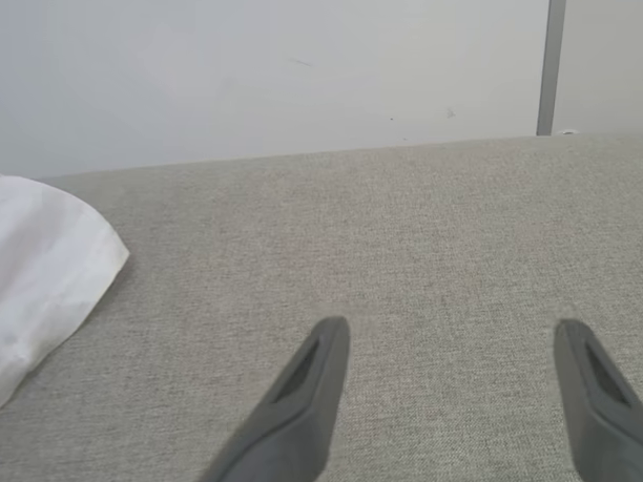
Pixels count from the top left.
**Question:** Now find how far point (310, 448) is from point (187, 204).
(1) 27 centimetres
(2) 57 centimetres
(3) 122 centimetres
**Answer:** (1) 27 centimetres

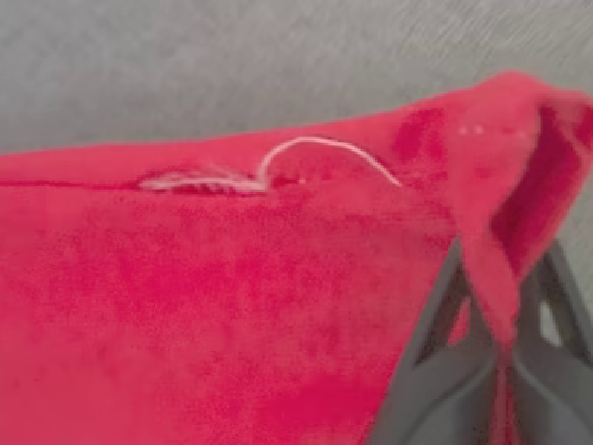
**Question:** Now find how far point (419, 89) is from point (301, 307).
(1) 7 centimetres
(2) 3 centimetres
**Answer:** (1) 7 centimetres

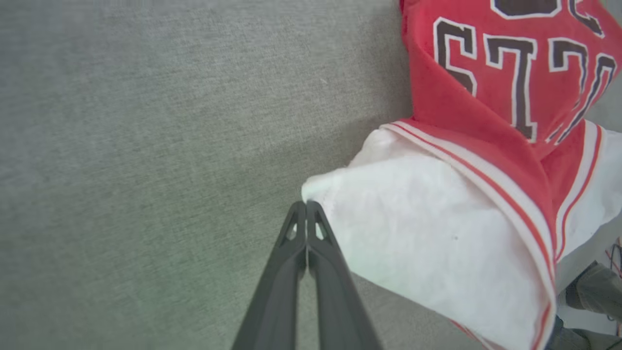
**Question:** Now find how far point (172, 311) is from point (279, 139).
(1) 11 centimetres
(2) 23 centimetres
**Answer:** (1) 11 centimetres

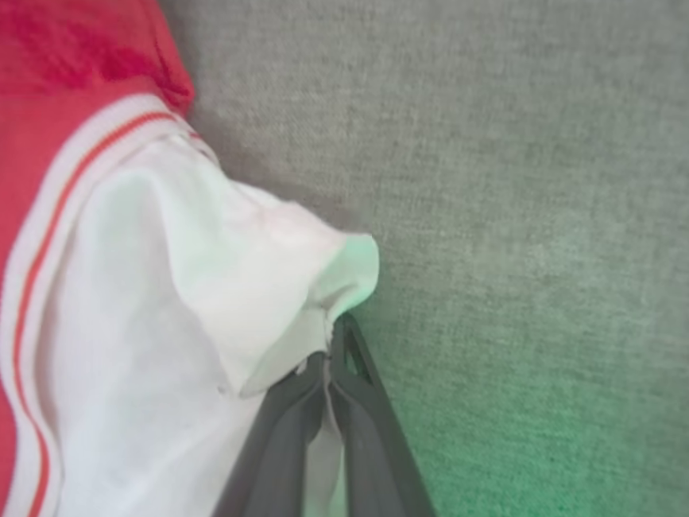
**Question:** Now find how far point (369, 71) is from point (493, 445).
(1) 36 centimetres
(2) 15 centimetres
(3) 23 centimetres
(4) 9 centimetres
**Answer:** (4) 9 centimetres

